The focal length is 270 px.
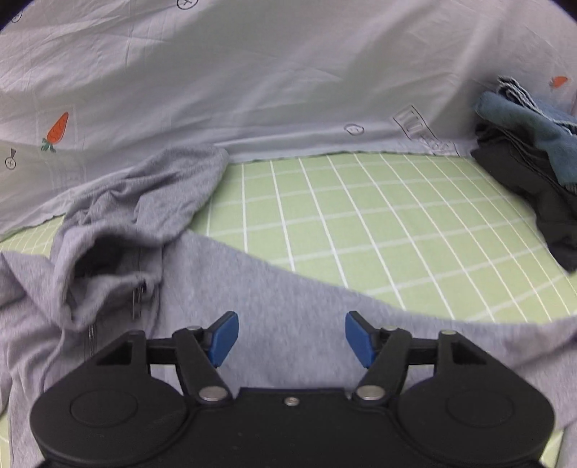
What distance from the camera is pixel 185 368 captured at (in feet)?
0.214

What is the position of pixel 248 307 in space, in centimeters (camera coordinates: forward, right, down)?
(18.4, -3.3, 4.1)

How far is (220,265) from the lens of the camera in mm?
211

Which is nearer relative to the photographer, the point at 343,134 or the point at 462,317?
the point at 462,317

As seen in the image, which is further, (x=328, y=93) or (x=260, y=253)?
(x=328, y=93)

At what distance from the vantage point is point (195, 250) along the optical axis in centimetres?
21.8

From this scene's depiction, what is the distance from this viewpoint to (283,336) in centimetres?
16.8

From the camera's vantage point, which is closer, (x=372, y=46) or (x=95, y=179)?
(x=372, y=46)

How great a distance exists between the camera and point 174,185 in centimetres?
29.5

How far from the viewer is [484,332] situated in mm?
155

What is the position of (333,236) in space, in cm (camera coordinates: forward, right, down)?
(24.4, 3.5, -1.2)

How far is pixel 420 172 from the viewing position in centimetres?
31.8

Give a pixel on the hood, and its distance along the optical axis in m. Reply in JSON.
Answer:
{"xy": [151, 194], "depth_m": 0.284}

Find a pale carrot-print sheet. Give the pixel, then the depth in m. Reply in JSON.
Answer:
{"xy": [252, 72], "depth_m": 0.290}

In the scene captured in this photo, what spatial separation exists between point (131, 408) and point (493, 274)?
0.900 feet

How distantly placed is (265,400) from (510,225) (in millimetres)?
334

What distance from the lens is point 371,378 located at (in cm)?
6.1

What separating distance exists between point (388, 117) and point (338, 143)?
0.297 ft

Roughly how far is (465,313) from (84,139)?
0.506 meters
